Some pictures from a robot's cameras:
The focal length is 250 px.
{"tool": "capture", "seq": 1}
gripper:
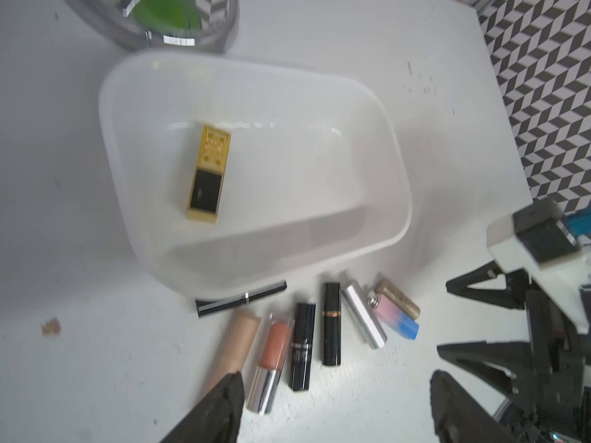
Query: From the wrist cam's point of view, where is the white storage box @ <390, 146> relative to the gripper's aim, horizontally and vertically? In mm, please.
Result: Adjust 73 millimeters right and 49 millimeters up.
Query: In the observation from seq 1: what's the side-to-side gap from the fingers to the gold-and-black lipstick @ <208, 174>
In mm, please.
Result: Estimate: 102 millimeters left.
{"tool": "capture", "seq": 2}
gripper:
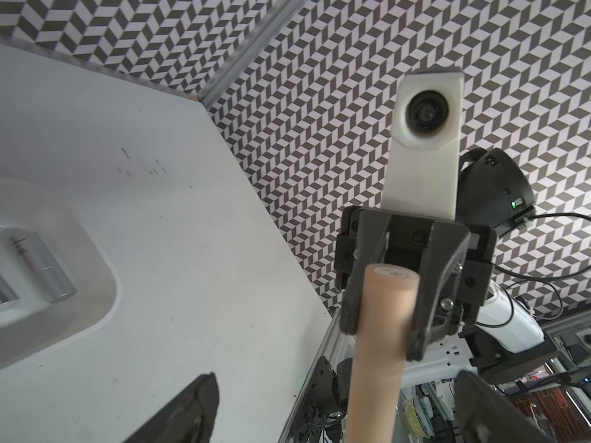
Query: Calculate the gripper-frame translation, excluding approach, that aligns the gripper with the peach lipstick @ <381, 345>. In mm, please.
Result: Roughly 24 millimeters right and 3 millimeters up.
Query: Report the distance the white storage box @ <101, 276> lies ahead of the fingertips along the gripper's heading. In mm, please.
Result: About 181 millimeters, forward only.
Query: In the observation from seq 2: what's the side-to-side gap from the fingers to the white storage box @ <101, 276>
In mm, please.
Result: It comes to 265 millimeters left.
